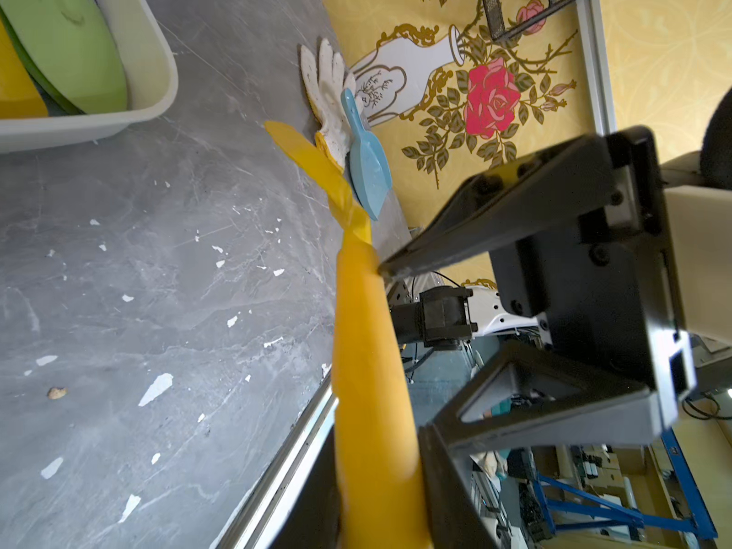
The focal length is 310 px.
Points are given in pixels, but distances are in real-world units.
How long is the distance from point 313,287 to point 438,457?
34.2 centimetres

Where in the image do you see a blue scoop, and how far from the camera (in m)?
[366,166], 0.533 m

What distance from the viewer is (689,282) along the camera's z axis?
0.351 feet

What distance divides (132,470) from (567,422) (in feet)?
0.898

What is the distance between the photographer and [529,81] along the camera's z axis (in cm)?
55.0

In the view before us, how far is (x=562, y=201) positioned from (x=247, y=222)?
311mm

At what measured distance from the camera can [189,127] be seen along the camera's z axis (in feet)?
0.989

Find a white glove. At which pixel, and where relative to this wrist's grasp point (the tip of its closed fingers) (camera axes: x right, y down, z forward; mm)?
[326,95], offset (-67, -324, 403)

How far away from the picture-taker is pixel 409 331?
0.497m

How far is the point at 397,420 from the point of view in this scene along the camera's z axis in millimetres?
80

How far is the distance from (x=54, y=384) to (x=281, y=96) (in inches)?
14.79

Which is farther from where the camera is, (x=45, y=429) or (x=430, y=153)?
(x=430, y=153)

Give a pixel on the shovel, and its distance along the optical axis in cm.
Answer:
[364, 356], 9.1 cm

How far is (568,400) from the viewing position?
11.6cm

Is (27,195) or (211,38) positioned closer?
(27,195)

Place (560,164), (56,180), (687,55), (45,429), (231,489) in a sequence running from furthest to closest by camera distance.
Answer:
(687,55) > (231,489) > (56,180) > (45,429) > (560,164)

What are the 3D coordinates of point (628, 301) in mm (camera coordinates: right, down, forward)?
(94, 9, 106)

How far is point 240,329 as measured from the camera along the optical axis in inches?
12.21

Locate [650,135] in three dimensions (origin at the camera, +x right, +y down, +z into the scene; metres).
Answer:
(0.097, -0.044, 0.099)

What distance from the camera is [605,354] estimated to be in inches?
4.79
